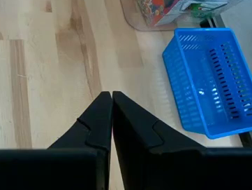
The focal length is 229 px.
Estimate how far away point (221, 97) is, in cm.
36.9
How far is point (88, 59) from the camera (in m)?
0.332
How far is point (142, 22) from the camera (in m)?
0.387
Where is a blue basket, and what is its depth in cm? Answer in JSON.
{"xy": [218, 80], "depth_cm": 37.5}
